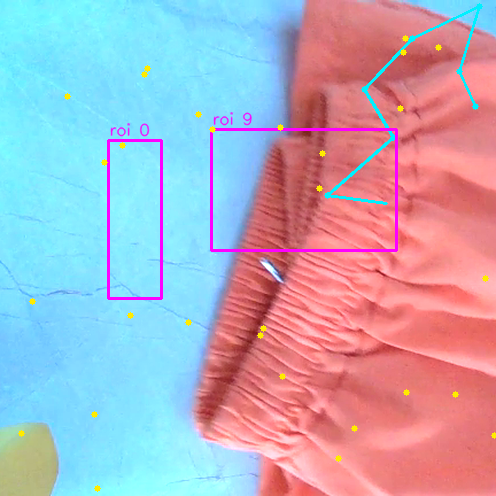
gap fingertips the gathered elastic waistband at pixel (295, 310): 0.101 metres.
